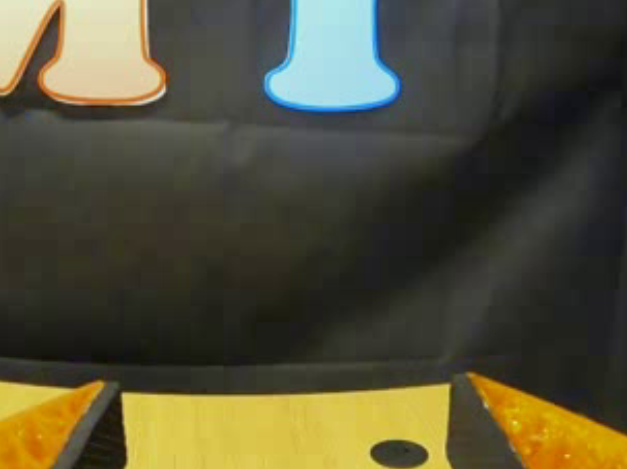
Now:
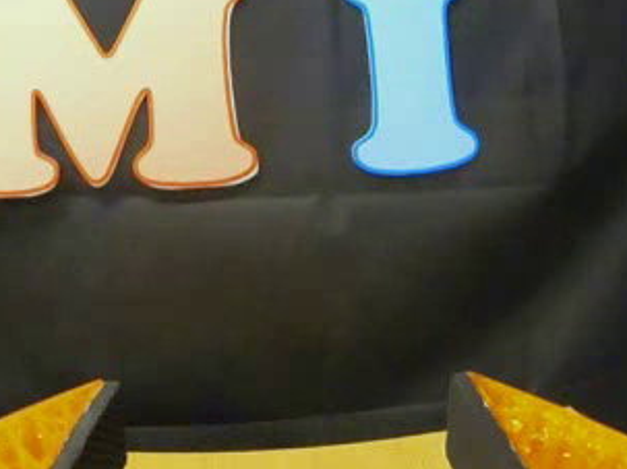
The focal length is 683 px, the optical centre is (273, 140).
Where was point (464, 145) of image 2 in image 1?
[384, 87]
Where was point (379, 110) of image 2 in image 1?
[297, 42]
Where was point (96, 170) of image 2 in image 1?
[1, 79]
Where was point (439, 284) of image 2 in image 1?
[346, 230]
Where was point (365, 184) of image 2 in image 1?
[275, 117]
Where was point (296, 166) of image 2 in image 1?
[206, 91]
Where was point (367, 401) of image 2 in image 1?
[274, 353]
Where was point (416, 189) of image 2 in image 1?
[330, 127]
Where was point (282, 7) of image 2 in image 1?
out of view
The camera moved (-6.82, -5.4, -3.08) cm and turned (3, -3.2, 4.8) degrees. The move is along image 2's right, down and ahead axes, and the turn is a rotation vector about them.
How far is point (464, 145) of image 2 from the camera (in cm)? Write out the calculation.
In image 1: (384, 87)
Lens distortion: too large to triangulate
Depth by eye ≈ 87.4 cm
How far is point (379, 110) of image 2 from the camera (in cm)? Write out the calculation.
In image 1: (297, 42)
Lens distortion: too large to triangulate
Depth by eye ≈ 86.2 cm
